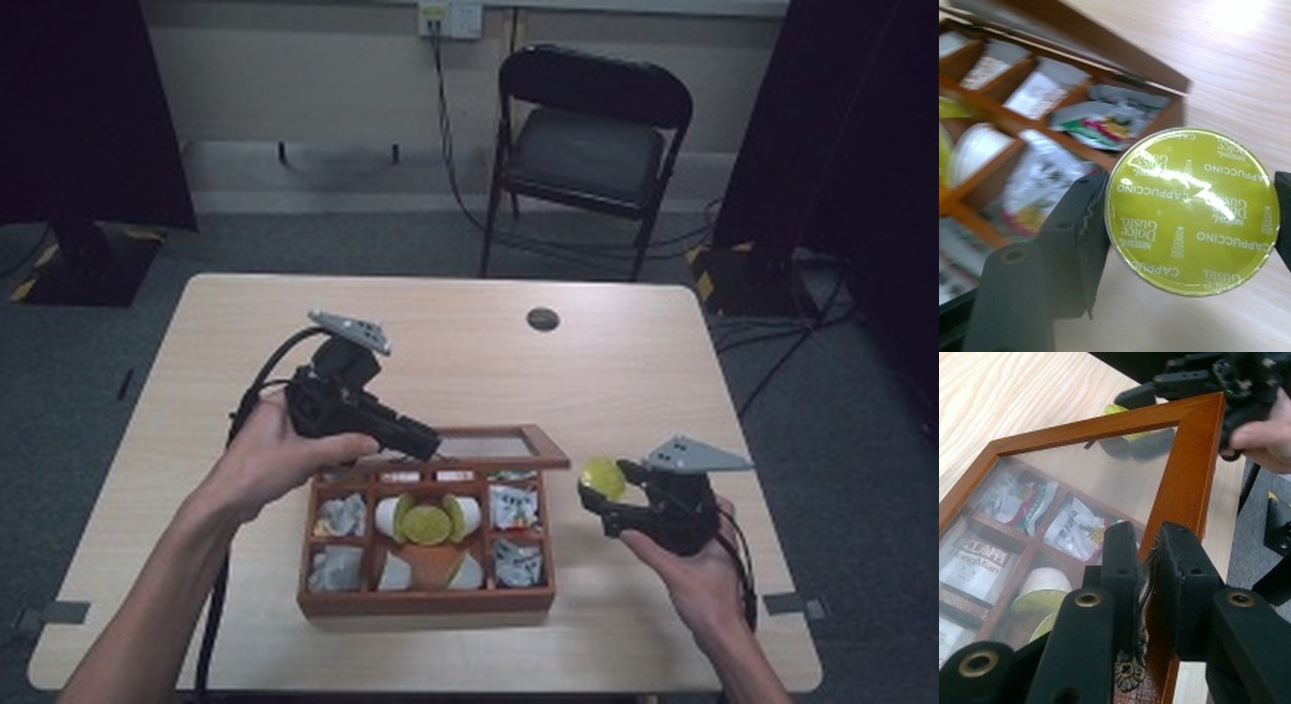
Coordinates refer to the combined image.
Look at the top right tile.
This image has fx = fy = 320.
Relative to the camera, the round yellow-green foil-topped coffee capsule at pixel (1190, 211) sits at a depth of 0.085 m.
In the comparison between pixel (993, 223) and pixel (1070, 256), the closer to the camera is pixel (1070, 256).
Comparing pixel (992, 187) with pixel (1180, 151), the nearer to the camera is pixel (1180, 151).
